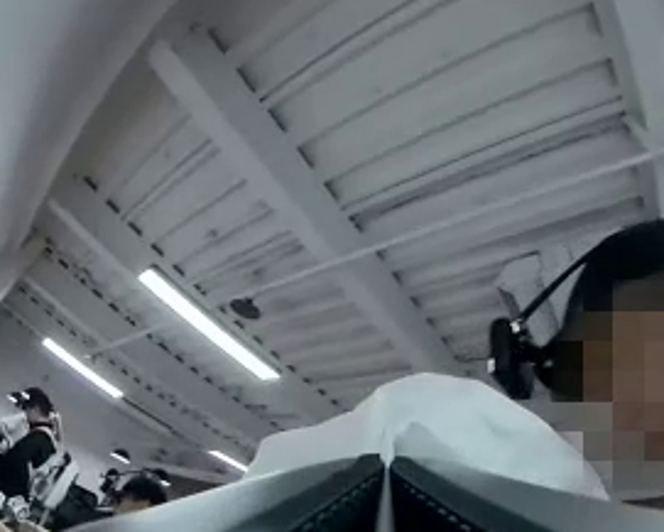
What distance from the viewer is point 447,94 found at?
5.051 feet

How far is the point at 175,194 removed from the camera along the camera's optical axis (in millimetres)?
2458

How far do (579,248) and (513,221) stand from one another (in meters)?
0.388

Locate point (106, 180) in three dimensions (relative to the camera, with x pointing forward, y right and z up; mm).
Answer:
(2554, -1686, 641)

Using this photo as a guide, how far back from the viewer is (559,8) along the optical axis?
3.724ft

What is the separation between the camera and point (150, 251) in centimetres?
294.4

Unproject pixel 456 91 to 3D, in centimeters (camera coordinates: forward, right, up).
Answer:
(151.9, 54.8, 79.3)

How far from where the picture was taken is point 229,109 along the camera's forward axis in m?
1.632

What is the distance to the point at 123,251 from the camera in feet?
9.062

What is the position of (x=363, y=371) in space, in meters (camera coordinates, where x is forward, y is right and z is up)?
(3.430, 0.294, -1.011)

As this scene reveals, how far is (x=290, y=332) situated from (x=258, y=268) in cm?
78.8

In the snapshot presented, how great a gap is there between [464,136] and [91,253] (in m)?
3.437

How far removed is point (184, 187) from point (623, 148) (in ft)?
8.351

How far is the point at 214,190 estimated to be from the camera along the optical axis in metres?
2.326

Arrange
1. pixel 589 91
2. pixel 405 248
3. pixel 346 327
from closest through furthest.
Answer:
1. pixel 589 91
2. pixel 405 248
3. pixel 346 327

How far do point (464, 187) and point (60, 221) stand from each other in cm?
349.3

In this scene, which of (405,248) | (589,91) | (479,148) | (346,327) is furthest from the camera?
(346,327)

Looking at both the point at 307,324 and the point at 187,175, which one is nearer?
the point at 187,175

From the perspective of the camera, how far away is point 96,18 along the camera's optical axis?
112.0 centimetres

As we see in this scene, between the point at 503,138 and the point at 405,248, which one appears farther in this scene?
the point at 405,248

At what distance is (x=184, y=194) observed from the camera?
2.436 metres

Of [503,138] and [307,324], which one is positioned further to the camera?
[307,324]

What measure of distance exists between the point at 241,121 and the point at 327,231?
2.310ft
